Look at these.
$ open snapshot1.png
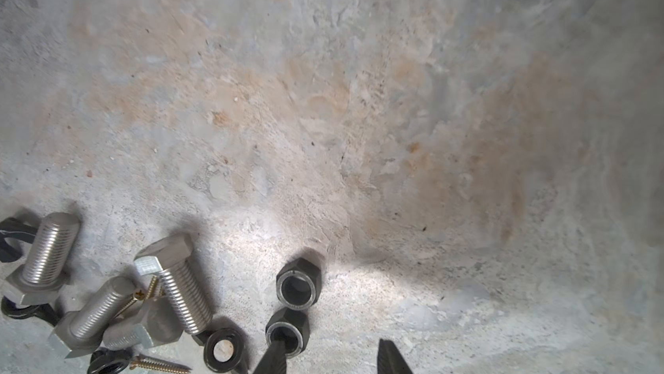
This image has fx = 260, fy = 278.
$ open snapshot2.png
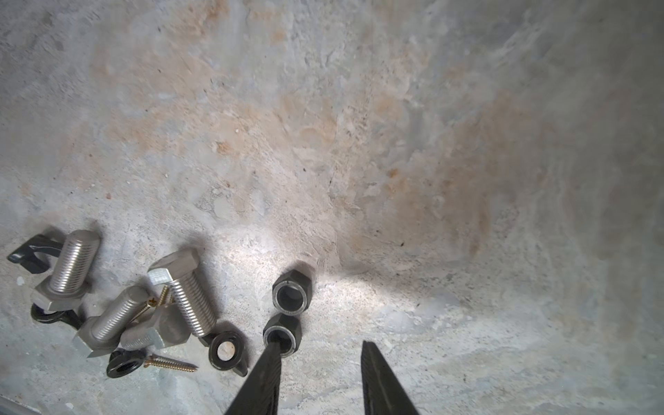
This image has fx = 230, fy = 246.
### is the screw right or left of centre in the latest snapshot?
left

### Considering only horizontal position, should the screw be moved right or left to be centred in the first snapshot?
right

